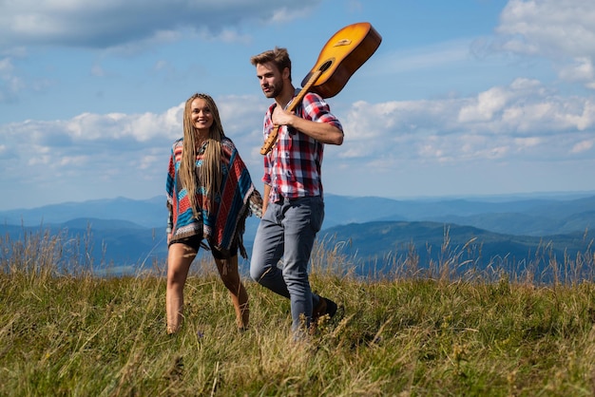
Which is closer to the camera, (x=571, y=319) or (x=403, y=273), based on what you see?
(x=571, y=319)

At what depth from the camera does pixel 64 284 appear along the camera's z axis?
23.8ft

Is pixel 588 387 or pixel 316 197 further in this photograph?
pixel 316 197

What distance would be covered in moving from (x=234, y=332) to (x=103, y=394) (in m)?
1.98

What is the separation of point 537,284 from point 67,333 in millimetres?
5059

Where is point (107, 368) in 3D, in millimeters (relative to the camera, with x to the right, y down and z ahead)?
(-1111, 1000, 3998)

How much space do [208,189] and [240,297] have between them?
98cm

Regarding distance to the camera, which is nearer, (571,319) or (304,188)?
(304,188)

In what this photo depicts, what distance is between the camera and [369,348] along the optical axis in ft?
15.0

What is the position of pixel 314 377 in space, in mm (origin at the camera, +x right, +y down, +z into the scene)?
(94, 1011, 3850)

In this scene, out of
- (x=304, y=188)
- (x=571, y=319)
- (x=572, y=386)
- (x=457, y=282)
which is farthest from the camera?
(x=457, y=282)

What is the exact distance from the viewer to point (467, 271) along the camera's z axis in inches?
295

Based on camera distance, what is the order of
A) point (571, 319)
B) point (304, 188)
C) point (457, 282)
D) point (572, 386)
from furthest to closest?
point (457, 282) > point (571, 319) > point (304, 188) > point (572, 386)

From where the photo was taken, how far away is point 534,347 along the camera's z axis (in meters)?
5.07

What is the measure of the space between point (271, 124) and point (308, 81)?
412mm

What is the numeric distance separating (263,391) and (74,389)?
0.98 metres

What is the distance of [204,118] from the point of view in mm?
5254

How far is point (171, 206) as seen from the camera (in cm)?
550

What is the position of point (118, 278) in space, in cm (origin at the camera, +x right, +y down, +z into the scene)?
(-213, 95, 809)

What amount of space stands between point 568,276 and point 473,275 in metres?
0.99

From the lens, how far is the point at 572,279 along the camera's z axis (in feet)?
23.7

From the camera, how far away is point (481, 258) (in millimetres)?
7645

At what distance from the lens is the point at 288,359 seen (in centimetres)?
389
